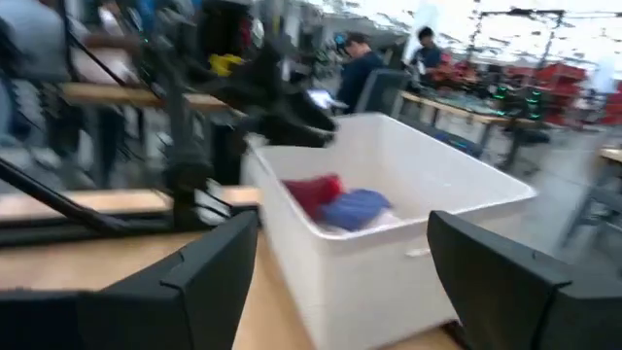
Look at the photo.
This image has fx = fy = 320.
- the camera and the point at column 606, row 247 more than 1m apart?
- Yes
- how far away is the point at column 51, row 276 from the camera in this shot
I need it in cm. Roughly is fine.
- Approximately 48cm
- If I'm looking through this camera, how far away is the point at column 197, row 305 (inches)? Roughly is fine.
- Approximately 3in
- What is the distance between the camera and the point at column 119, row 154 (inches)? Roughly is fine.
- Approximately 91in
